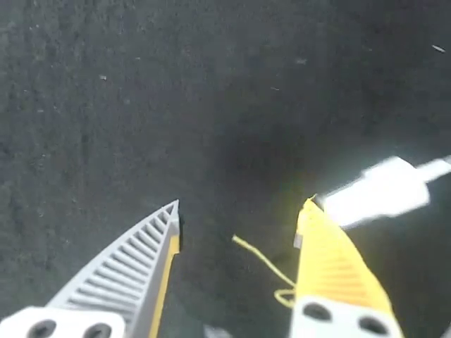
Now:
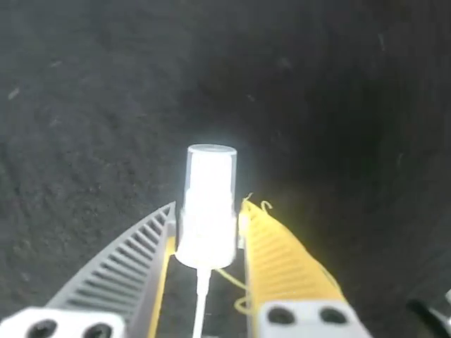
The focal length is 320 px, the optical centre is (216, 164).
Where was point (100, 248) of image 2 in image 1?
[140, 212]
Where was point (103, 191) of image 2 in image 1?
[150, 154]
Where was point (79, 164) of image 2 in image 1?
[135, 129]
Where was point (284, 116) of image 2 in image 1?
[292, 90]
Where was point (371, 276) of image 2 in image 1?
[383, 249]
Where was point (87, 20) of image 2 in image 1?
[157, 21]
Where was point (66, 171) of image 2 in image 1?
[124, 135]
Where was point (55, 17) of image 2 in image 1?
[136, 19]
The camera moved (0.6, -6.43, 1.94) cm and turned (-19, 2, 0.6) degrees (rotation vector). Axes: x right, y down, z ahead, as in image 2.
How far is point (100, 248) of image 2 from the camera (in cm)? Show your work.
Match in image 1: (140, 212)
Lens distortion: small
Corrected for the turn = (140, 212) rotated by (19, -2, -0.6) degrees = (128, 106)
Disparity in y = 106 − 248 = -142 px
Pixels from centre = 106 − 164 = -58 px
Depth = (focal length × move down − pixels from centre × move ahead) / disparity = (320 × (-6.43) − (-58) × 1.94) / (-142) = (-2057.6 − (-112.52)) / (-142) = -1945.08 / (-142) = 13.7 cm
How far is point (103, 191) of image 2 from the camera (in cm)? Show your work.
Match in image 1: (150, 154)
Lens distortion: small
Corrected for the turn = (150, 154) rotated by (19, -2, -0.6) degrees = (132, 43)
Disparity in y = 43 − 191 = -148 px
Pixels from centre = 43 − 164 = -121 px
Depth = (focal length × move down − pixels from centre × move ahead) / disparity = (320 × (-6.43) − (-121) × 1.94) / (-148) = (-2057.6 − (-234.74)) / (-148) = -1822.86 / (-148) = 12.3 cm
